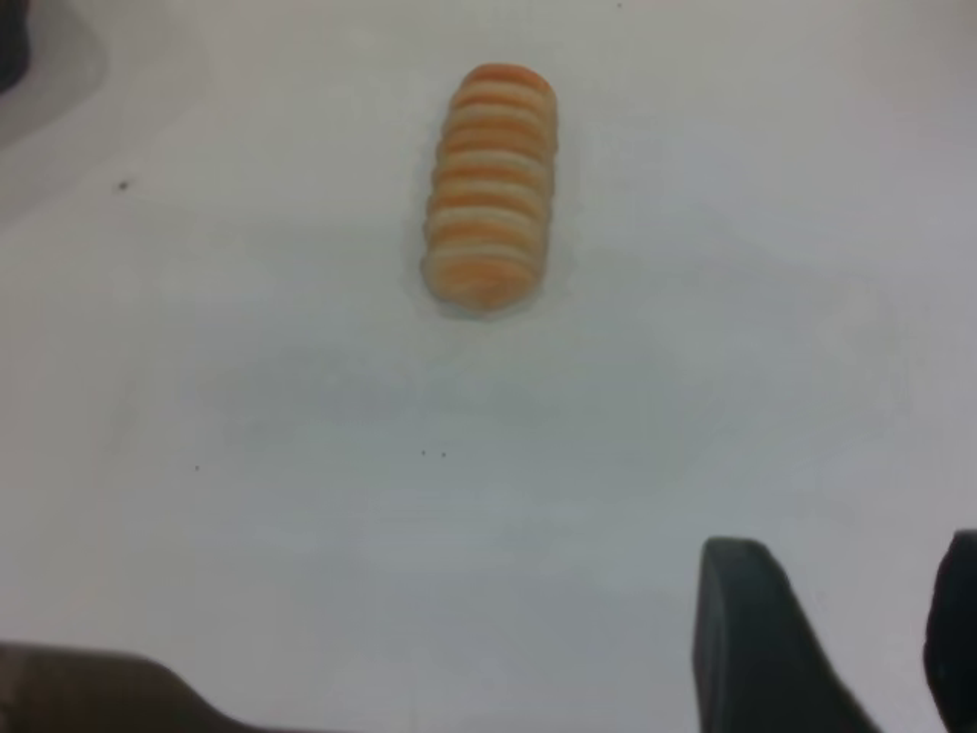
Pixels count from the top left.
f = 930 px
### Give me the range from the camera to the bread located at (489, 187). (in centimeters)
The depth is 46cm.

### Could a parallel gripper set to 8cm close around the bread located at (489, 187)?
yes

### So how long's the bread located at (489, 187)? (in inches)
5in or so.

